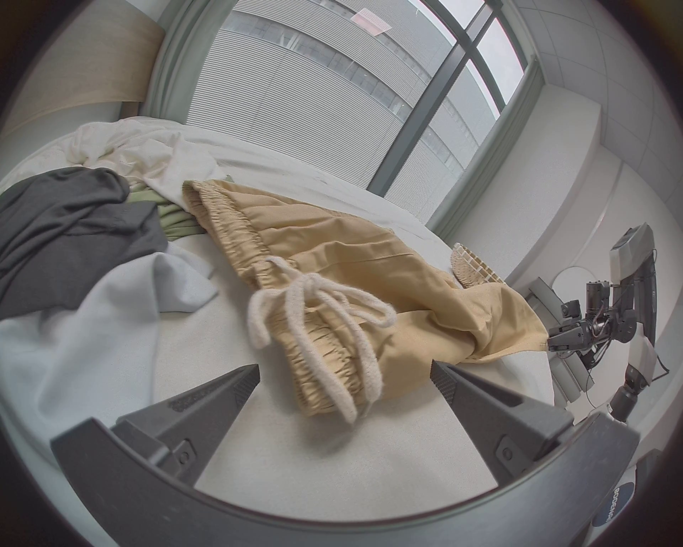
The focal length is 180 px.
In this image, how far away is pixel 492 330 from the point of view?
187 millimetres

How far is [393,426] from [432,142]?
1.734 metres

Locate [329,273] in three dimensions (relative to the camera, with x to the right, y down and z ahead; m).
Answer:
(-0.009, 0.000, 0.136)

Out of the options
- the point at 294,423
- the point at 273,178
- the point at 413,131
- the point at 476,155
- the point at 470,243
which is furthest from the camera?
the point at 470,243

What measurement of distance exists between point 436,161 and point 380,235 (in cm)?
168.6

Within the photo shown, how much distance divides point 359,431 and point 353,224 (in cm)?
15.6

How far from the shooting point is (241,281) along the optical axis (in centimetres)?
14.1

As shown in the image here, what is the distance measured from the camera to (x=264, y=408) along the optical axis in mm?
83

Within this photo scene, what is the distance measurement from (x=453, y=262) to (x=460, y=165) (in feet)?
5.171

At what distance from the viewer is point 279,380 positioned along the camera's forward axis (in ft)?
0.326

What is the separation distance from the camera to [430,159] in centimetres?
129.9

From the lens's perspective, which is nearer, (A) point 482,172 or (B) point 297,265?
(B) point 297,265

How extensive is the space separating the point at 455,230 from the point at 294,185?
1.932 m

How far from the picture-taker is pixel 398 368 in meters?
0.100

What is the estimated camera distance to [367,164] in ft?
4.132

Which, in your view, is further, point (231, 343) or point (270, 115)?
point (270, 115)

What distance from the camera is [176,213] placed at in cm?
13.7

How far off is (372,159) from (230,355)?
1.496 metres

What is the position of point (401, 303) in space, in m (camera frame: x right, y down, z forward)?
(0.050, 0.025, 0.148)

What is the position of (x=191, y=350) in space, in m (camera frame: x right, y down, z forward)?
(-0.086, 0.045, 0.084)

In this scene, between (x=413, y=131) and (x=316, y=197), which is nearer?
(x=316, y=197)

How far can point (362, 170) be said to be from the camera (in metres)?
1.278

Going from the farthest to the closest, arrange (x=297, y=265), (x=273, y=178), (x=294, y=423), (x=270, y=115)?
(x=270, y=115) > (x=273, y=178) > (x=297, y=265) > (x=294, y=423)
